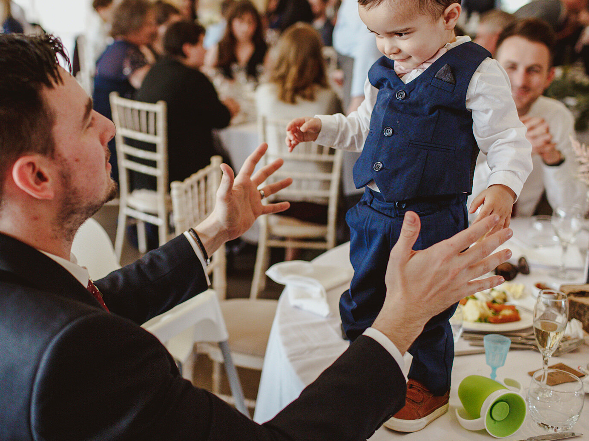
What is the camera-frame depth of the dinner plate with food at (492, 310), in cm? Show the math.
Edges: (462, 310), (532, 310)
Real span parallel to the image plane ~ 15.8 cm
Span in pixels = 532 - 462 = 70 px
Focal length ~ 600 px
Distance = focal length * real span / span in pixels = 600 * 15.8 / 70 = 135.4 cm
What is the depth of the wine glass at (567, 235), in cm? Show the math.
Edges: (567, 207), (567, 279)
Real span parallel to the image plane ~ 20.6 cm
Span in pixels = 279 - 207 = 72 px
Distance = focal length * real span / span in pixels = 600 * 20.6 / 72 = 171.7 cm
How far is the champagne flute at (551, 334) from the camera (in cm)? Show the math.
Edges: (551, 290), (544, 370)
Real span parallel to the image plane ~ 14.7 cm
Span in pixels = sqrt((551 - 544)**2 + (370 - 290)**2) = 80 px
Distance = focal length * real span / span in pixels = 600 * 14.7 / 80 = 110.2 cm
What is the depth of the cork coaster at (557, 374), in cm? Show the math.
Edges: (528, 372), (585, 375)
Real span parallel to the image plane ~ 10.1 cm
Span in pixels = sqrt((585 - 528)**2 + (375 - 372)**2) = 57 px
Distance = focal length * real span / span in pixels = 600 * 10.1 / 57 = 106.3 cm
